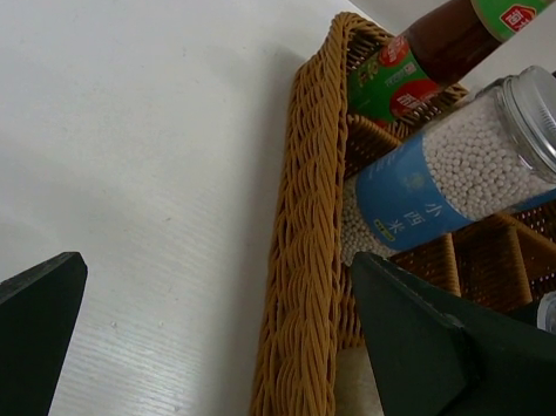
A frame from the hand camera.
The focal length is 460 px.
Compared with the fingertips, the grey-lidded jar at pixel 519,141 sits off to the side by 13.8 cm right.
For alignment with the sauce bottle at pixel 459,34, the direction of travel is right.
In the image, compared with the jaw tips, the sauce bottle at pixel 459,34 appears higher.
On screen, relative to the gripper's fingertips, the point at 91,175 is higher.
